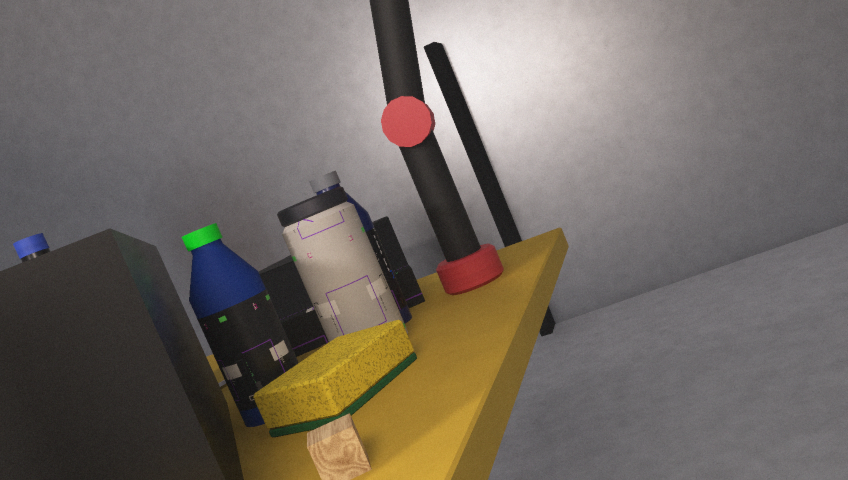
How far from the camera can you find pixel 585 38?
3153 millimetres

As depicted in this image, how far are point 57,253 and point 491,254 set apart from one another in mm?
519

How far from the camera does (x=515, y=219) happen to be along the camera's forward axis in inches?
131.69

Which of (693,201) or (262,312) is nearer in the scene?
(262,312)

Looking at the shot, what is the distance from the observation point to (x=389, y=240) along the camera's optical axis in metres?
2.494

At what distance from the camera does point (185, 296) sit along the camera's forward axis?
3.729 meters

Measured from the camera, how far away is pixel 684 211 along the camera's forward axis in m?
3.200

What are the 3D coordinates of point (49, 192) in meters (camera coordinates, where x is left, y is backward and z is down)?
(1.905, -3.773, -0.242)

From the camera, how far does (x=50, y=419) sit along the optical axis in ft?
1.081

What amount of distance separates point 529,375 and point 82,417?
261.3cm

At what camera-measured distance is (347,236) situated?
649mm

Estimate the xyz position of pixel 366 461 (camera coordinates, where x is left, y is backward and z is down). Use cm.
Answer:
(3.1, -40.3, 12.0)

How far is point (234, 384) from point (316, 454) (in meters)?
0.220

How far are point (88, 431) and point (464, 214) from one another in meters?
0.519

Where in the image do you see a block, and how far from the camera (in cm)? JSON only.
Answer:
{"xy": [338, 450], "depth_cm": 40.1}

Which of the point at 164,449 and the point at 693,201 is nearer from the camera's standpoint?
the point at 164,449

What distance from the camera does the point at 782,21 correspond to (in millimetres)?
2999

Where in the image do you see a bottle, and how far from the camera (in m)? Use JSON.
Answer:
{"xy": [236, 320], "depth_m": 0.588}

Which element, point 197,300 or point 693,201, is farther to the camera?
point 693,201
